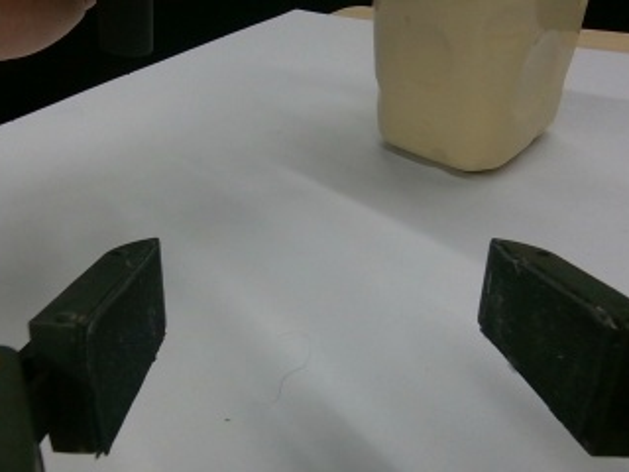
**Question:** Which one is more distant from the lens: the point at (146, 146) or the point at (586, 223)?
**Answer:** Of the two, the point at (146, 146) and the point at (586, 223), the farther is the point at (146, 146).

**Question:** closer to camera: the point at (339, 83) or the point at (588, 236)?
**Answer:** Comparing the point at (339, 83) with the point at (588, 236), the nearer to the camera is the point at (588, 236).

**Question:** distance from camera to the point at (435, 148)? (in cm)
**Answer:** The depth of the point at (435, 148) is 23.6 centimetres.

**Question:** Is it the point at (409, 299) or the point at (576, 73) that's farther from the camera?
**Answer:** Of the point at (409, 299) and the point at (576, 73), the more remote from the camera is the point at (576, 73).

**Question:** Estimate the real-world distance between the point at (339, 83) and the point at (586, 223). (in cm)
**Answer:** The distance from the point at (339, 83) to the point at (586, 223) is 22.5 centimetres.

